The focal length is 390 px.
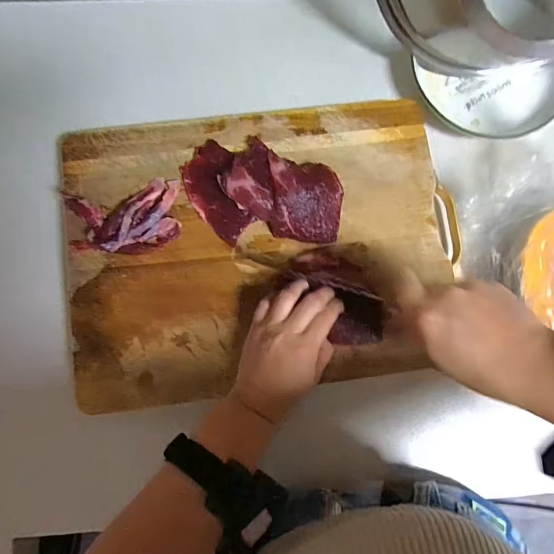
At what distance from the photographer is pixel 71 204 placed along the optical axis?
0.373 m

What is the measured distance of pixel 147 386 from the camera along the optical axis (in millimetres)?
368

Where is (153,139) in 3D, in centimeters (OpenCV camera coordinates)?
(-12.7, -14.2, 39.8)

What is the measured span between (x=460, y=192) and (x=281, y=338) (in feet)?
0.897

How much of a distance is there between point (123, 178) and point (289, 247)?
18.4 cm

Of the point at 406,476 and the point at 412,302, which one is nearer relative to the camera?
the point at 412,302

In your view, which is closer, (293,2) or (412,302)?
(412,302)

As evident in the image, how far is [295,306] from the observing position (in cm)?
33.6

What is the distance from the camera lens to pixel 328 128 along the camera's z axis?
1.347 ft

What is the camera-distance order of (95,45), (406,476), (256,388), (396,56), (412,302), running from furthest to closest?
1. (95,45)
2. (396,56)
3. (406,476)
4. (256,388)
5. (412,302)

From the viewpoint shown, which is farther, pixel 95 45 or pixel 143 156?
pixel 95 45

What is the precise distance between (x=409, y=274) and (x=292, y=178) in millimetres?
148

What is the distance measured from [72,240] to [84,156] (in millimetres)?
86

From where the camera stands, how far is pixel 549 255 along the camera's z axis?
0.349 metres

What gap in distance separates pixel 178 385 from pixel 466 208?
1.178 feet

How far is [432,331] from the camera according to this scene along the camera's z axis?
262 mm

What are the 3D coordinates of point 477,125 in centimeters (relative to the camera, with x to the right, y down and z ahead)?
(22.7, -17.2, 43.8)

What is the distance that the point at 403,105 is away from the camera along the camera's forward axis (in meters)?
0.412

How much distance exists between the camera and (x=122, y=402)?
1.195 ft

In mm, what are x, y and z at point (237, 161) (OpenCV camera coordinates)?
(-38, -112, 375)

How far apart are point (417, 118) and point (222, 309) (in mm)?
287

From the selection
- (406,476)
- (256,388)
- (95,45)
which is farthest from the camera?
(95,45)

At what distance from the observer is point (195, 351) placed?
37.8 centimetres
